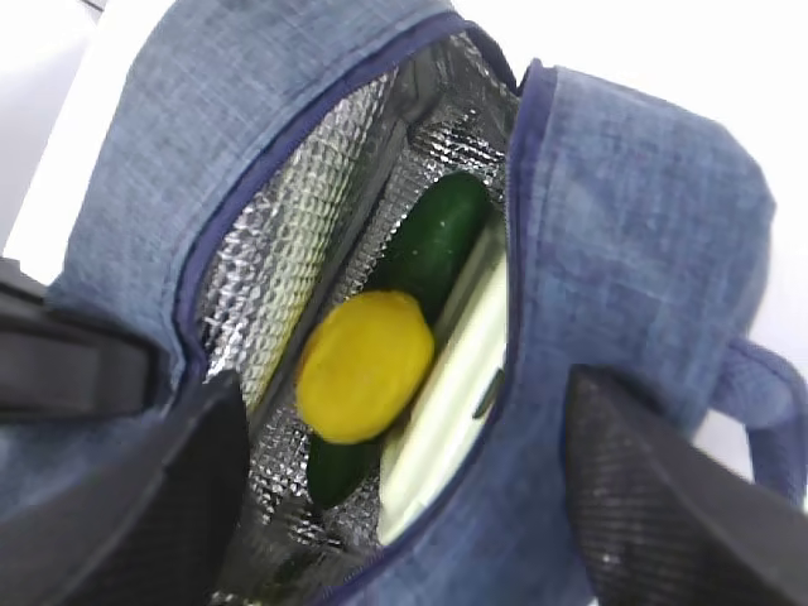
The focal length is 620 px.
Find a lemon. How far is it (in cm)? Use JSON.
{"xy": [366, 359], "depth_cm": 22.8}
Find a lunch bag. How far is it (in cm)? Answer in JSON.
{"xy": [282, 129], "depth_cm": 12.5}
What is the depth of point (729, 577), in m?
0.06
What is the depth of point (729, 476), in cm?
8.1
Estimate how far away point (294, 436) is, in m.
0.29
